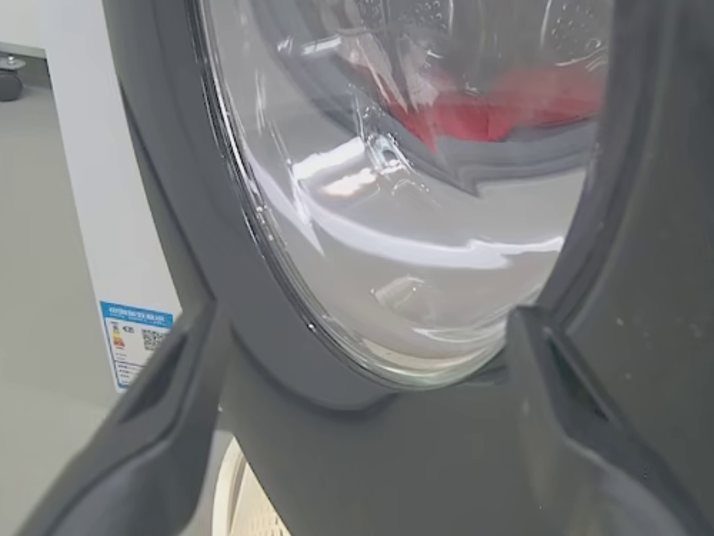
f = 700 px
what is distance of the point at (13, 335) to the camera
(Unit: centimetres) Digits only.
77.3

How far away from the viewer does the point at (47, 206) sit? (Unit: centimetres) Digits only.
97.9

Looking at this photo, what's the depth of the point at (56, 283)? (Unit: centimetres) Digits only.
84.6

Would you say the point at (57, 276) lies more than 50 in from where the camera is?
no

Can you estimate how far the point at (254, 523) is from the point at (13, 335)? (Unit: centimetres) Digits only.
44.1

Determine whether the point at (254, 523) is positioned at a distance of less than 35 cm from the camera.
no

